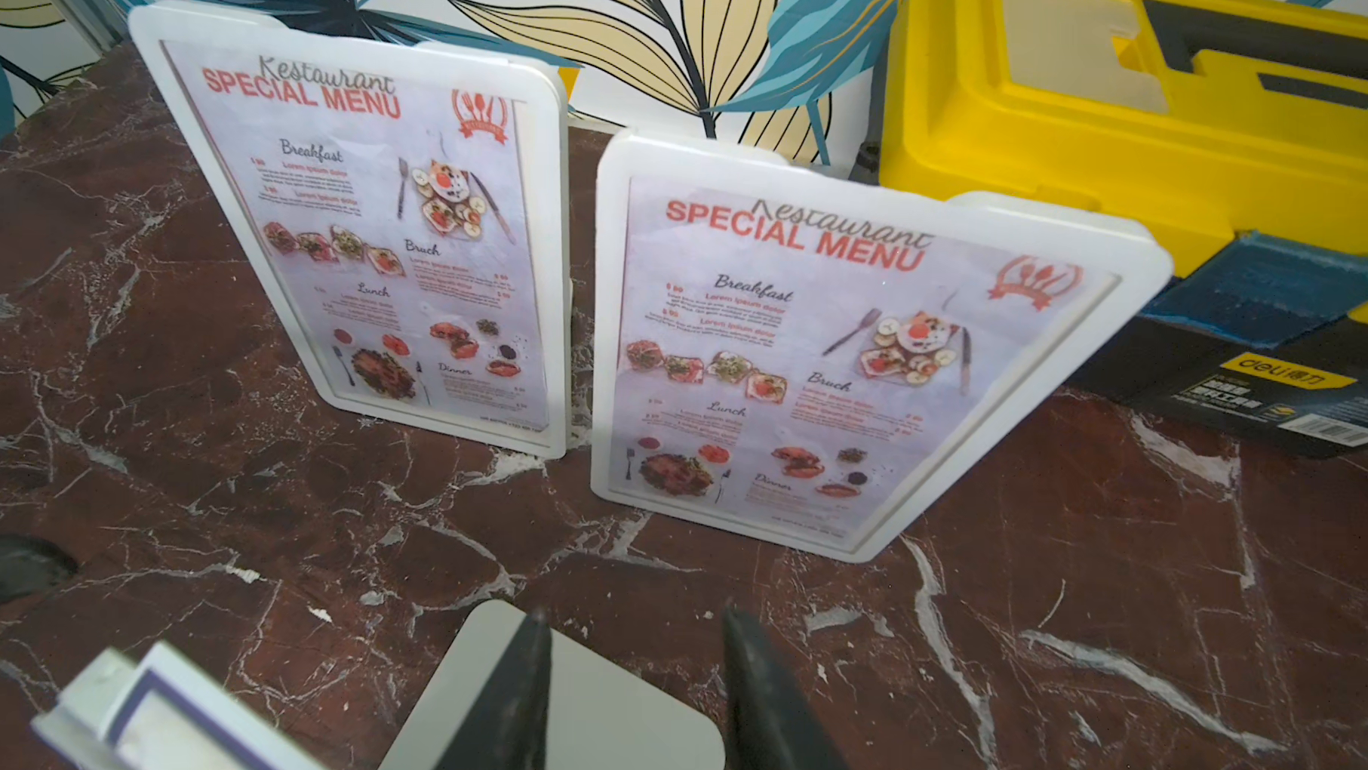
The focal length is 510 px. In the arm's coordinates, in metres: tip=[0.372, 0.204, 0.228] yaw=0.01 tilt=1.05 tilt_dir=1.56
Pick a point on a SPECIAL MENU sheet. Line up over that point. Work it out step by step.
SPECIAL MENU sheet: at (383, 238)
Where the gripper would land: (621, 683)
Gap right in the image ≈ -0.116 m
Gap up in the image ≈ 0.158 m
Image right, in the arm's axes = (cos(yaw), sin(yaw)) = (cos(0.01), sin(0.01)) = (1.000, 0.010)
Image up, in the arm's axes = (-sin(yaw), cos(yaw)) = (-0.010, 1.000)
Move = gap right · image right + gap up · image up = -0.116 · (1.000, 0.010) + 0.158 · (-0.010, 1.000) = (-0.118, 0.157) m
New position = tip + move = (0.372, 0.204) + (-0.118, 0.157) = (0.254, 0.361) m
Length of the move = √((-0.118)² + 0.157²) = 0.196 m
Lined up before moving (within 0.02 m)? 0.196 ≥ 0.02, so no
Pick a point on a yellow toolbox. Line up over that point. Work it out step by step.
Yellow toolbox: at (1083, 110)
Where the gripper would land: (621, 683)
Gap right in the image ≈ 0.200 m
Gap up in the image ≈ 0.199 m
Image right, in the arm's axes = (cos(yaw), sin(yaw)) = (cos(0.01), sin(0.01)) = (1.000, 0.010)
Image up, in the arm's axes = (-sin(yaw), cos(yaw)) = (-0.010, 1.000)
Move = gap right · image right + gap up · image up = 0.200 · (1.000, 0.010) + 0.199 · (-0.010, 1.000) = (0.198, 0.201) m
New position = tip + move = (0.372, 0.204) + (0.198, 0.201) = (0.570, 0.405) m
Length of the move = √(0.198² + 0.201²) = 0.282 m
Lined up before moving (within 0.02 m)? 0.282 ≥ 0.02, so no
